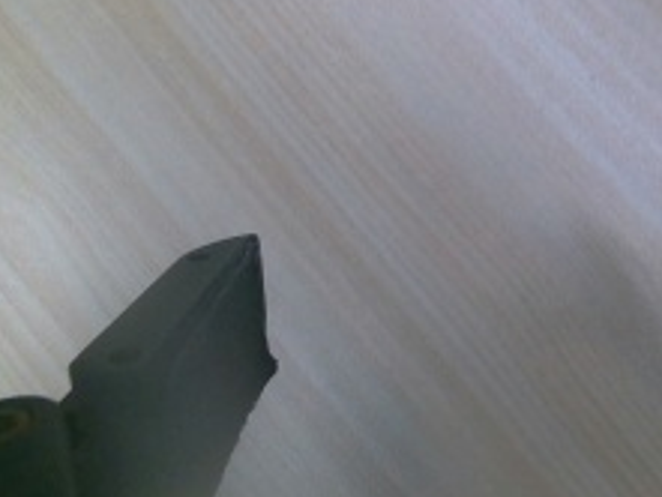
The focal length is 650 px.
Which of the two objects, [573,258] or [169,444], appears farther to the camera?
[573,258]

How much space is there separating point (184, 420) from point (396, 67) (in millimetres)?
97

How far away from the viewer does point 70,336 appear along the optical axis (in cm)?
17.1

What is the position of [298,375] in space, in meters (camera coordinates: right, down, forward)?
(-0.007, 0.030, 0.158)

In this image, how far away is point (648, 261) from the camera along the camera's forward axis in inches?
5.35

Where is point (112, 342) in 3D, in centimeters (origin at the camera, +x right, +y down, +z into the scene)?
(-2.3, 1.0, 7.5)

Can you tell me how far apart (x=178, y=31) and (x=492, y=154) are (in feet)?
0.26

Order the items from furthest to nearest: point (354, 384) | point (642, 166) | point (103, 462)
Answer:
point (354, 384), point (642, 166), point (103, 462)

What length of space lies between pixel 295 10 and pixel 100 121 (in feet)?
0.18

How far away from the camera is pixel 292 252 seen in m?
0.16

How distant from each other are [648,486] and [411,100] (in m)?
0.10

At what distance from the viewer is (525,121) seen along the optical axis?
140mm

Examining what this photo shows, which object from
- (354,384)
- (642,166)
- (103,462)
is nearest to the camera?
(103,462)

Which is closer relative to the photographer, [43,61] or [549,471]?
[549,471]

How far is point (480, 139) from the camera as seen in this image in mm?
142

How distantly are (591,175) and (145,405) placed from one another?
10.7 centimetres

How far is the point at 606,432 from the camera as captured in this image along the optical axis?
141 millimetres

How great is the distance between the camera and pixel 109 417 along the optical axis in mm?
70

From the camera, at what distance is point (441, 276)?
0.484 ft

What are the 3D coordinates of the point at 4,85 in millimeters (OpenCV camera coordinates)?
(-77, -40, 170)

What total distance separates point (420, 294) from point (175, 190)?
6.3cm

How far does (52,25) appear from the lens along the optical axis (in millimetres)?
166

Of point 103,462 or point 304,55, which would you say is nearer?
point 103,462
